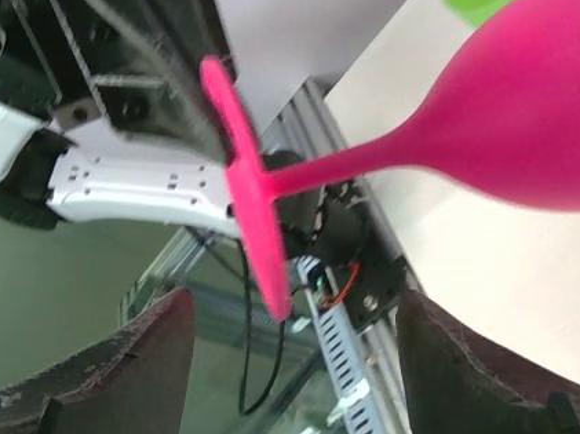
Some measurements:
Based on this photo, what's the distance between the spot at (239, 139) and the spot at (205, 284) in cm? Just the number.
68.4
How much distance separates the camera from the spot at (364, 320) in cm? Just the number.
52.2
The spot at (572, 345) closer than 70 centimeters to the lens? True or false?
true
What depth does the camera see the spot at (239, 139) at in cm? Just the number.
15.1
